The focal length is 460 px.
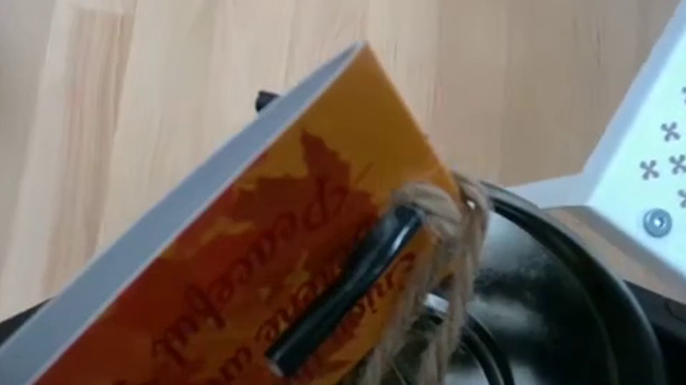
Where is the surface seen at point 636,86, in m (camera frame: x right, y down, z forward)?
(0.104, -0.038, 0.171)

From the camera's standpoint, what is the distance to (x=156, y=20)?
26.6 cm

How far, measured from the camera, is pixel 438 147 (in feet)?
0.96

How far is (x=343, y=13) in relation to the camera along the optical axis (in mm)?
288

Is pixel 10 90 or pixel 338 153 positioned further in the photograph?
pixel 10 90

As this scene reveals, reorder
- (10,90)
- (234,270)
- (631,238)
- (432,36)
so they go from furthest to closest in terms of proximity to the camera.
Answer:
(432,36)
(10,90)
(631,238)
(234,270)

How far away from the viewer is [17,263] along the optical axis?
0.785 ft

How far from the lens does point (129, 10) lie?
26.3 cm

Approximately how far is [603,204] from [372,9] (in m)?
0.19

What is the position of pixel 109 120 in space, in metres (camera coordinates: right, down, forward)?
(-0.135, -0.041, 0.255)

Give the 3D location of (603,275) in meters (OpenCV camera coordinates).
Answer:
(0.045, 0.014, 0.083)

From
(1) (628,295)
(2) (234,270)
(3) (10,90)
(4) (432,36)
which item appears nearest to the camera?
(2) (234,270)

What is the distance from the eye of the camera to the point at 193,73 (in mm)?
267

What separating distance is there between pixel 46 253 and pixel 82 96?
9.1 centimetres

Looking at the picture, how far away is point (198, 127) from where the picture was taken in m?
0.27

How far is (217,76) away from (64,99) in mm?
88

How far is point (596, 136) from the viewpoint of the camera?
313 millimetres

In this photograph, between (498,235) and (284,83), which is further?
(284,83)

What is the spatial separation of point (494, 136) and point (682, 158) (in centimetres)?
14.1

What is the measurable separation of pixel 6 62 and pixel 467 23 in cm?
28.1

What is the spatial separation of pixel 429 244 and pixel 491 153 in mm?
243

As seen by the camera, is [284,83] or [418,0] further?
[418,0]

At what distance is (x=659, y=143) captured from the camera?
161 mm
